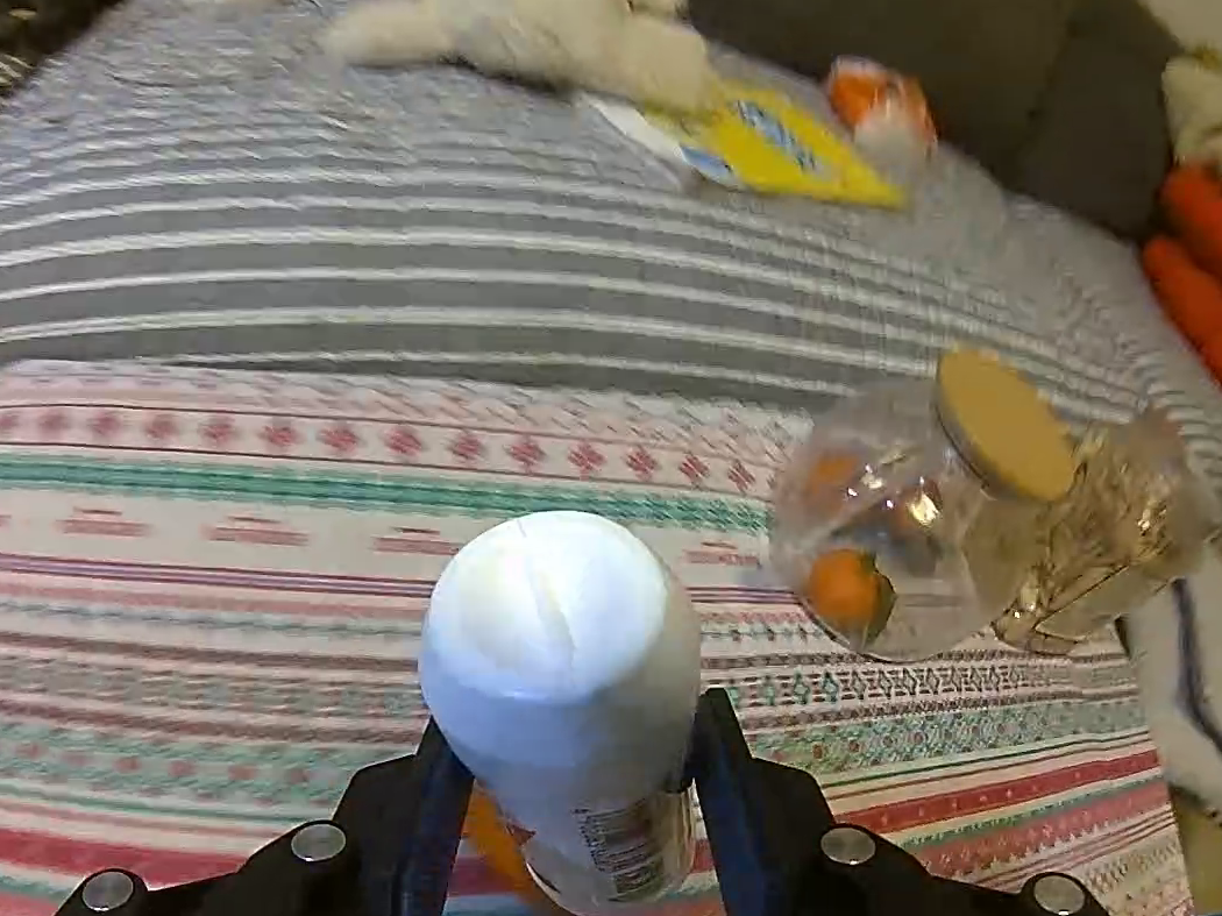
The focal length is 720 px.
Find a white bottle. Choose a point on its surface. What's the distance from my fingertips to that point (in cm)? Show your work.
Where the fingertips would meet: pixel (588, 722), depth ~ 13.1 cm
White bottle: pixel (560, 638), depth ~ 9.0 cm
Forward = object depth - fingertip depth = 9.0 - 13.1 = -4.1 cm
Right of the fingertips ~ -0.3 cm
Down from the fingertips ~ -2.2 cm
Total distance = sqrt(forward**2 + right**2 + down**2) = sqrt((-4.1)**2 + (-0.3)**2 + (-2.2)**2) = 4.7 cm
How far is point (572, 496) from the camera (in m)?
0.336
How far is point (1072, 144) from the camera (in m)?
0.768
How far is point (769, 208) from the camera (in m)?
0.421
